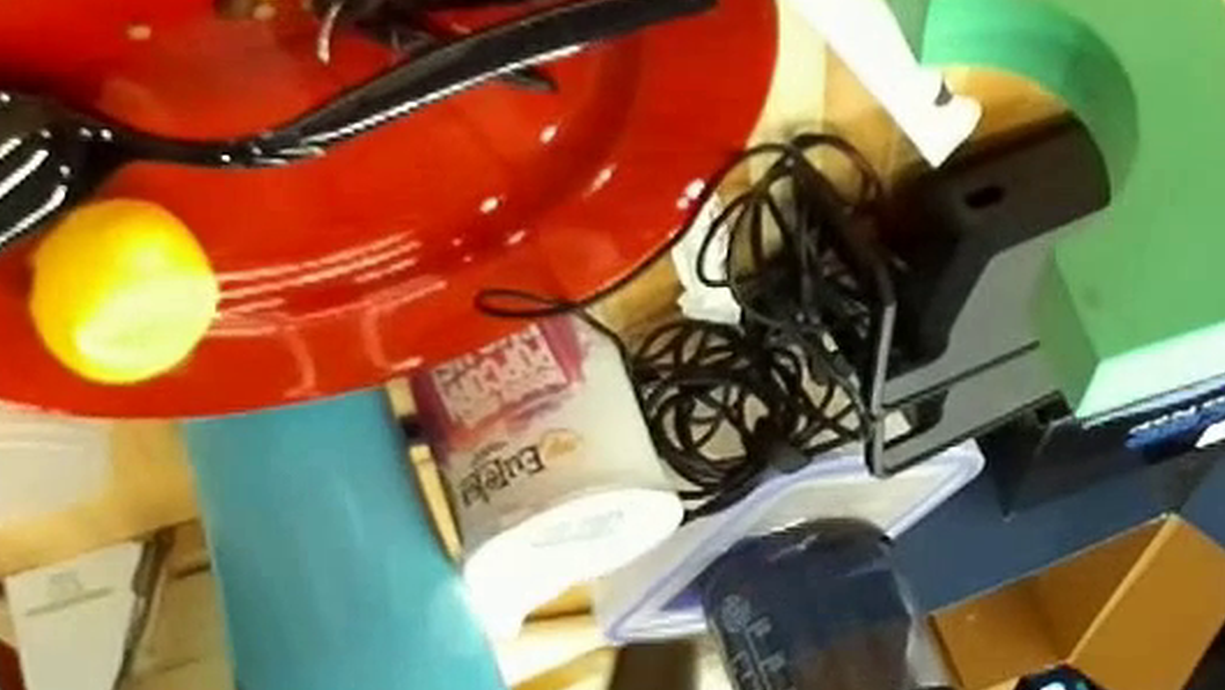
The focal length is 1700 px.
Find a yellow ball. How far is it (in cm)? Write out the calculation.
Position in the image: (126, 290)
Edge pixels: (35, 334), (203, 250)
Size in the image = √((203 − 35)² + (334 − 250)²) = 188 px
Real size ≈ 4.7 cm
Distance = focal length × real size ÷ size in the image = 1700 × 4.7 ÷ 188 = 42.5 cm
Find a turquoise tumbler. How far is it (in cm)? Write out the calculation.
Position in the image: (371, 614)
Edge pixels: (234, 681), (476, 620)
Size in the image = √((476 − 234)² + (681 − 620)²) = 250 px
Real size ≈ 7.9 cm
Distance = focal length × real size ÷ size in the image = 1700 × 7.9 ÷ 250 = 53.7 cm
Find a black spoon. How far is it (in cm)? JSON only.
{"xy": [415, 79], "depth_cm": 41.6}
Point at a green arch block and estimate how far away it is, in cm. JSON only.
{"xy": [1200, 153], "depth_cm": 44.5}
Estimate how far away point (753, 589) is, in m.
0.749
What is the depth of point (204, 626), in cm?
63.8
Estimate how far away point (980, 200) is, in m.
0.609
